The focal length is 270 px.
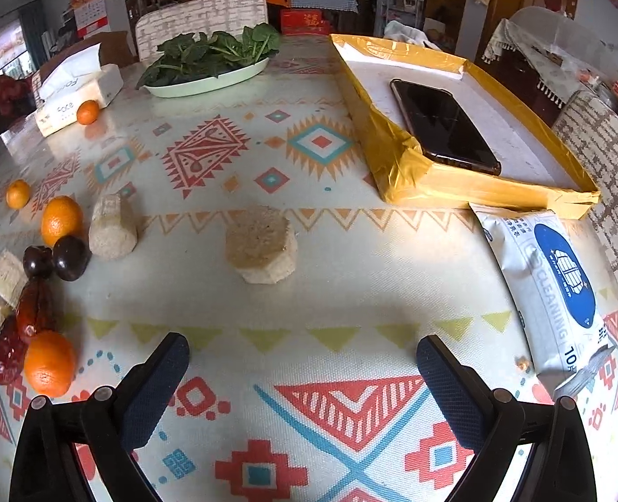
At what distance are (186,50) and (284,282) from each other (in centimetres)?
30.7

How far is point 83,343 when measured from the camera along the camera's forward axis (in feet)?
0.34

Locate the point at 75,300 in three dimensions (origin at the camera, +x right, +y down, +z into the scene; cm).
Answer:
(-14.2, 2.9, 11.8)

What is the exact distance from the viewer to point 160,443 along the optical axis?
3.30 inches

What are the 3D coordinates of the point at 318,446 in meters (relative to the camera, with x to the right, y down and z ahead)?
(0.004, 0.079, 0.089)

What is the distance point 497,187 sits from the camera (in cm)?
12.9

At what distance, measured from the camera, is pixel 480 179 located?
4.85 inches

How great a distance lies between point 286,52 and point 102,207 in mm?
389

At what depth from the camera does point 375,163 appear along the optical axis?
16.5 centimetres

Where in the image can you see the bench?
(207,18)

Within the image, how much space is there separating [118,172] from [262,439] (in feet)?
0.73

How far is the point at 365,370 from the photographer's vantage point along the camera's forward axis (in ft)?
0.35

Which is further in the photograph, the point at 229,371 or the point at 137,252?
the point at 137,252

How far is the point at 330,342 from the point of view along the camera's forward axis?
0.377ft

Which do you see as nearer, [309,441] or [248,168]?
[309,441]

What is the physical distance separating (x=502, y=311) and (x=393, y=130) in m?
0.12

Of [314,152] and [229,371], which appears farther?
[314,152]

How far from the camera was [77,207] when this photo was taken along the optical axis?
0.436ft
